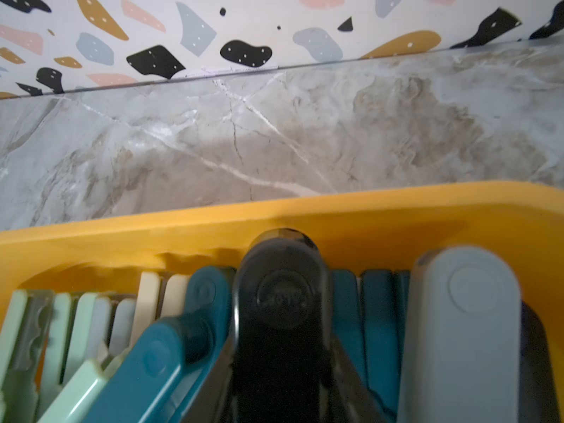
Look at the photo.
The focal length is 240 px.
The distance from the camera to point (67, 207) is 236 millimeters.
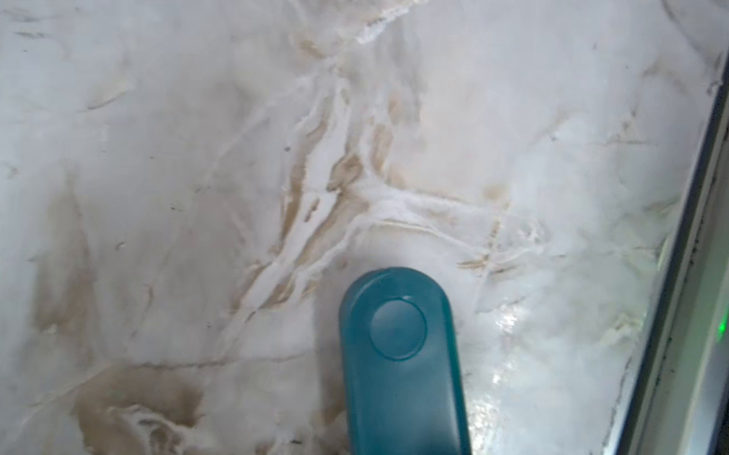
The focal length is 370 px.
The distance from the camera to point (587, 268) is 134 millimeters.
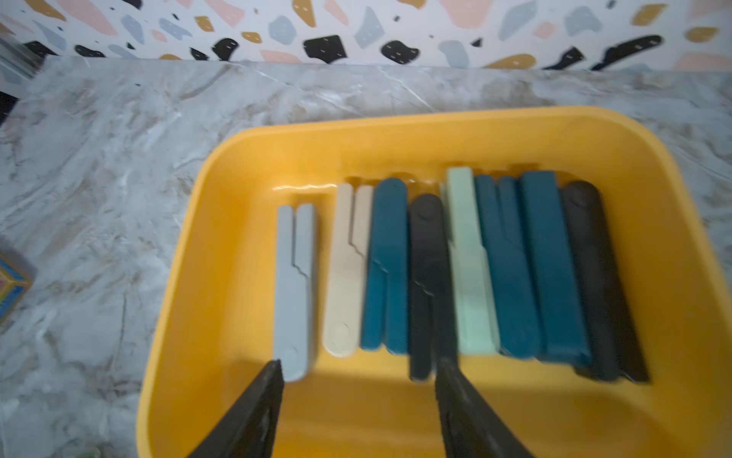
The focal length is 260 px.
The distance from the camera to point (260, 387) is 77 millimeters.
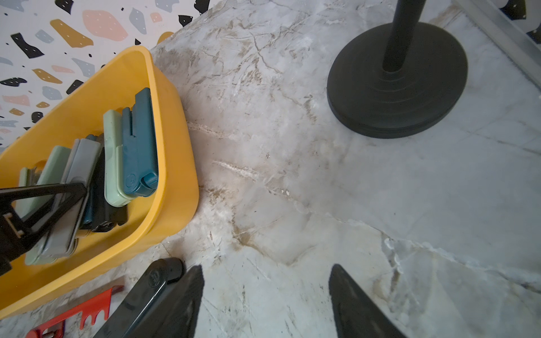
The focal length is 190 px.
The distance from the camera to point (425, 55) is 166 millimeters.
